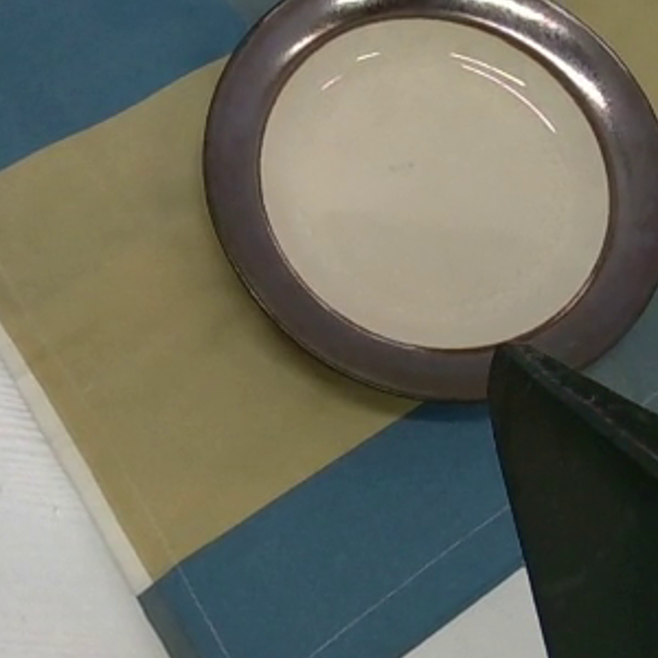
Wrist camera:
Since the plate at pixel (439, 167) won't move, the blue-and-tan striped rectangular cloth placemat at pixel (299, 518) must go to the right in the image to meet it.
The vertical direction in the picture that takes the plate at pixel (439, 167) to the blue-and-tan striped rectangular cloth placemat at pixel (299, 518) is down.
